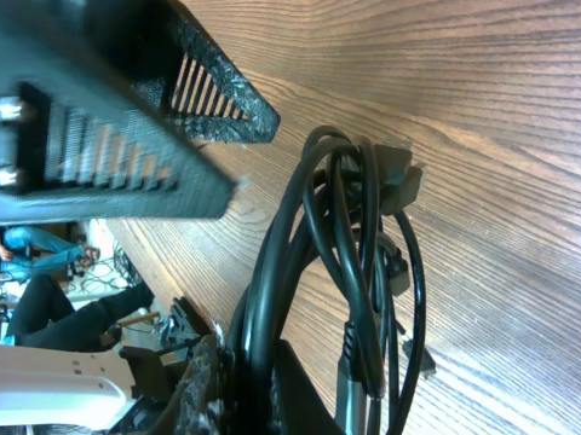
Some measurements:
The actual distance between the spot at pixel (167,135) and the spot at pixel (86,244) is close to 402.5 centimeters.
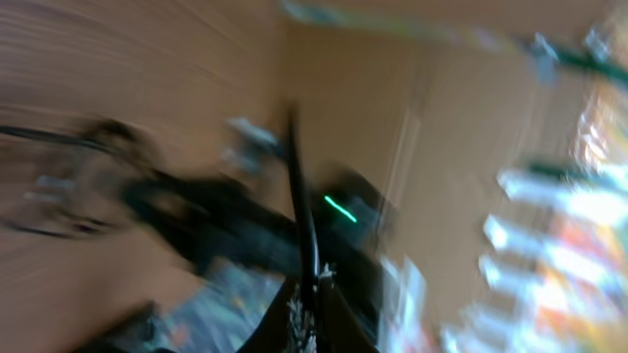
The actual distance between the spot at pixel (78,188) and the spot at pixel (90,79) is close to 15.2 centimeters.
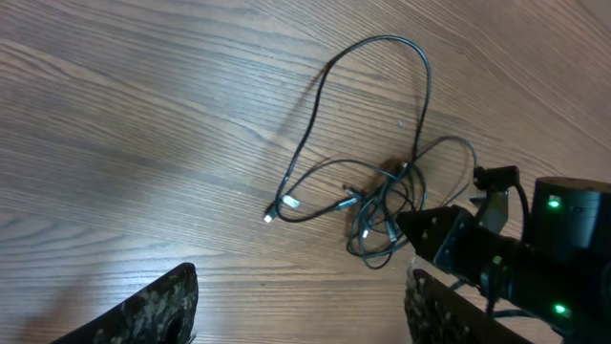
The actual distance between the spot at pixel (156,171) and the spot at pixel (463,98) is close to 44.2 centimeters.
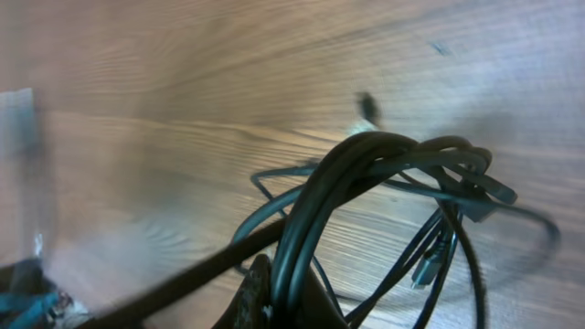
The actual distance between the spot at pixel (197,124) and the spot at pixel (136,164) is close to 16.4 centimeters.
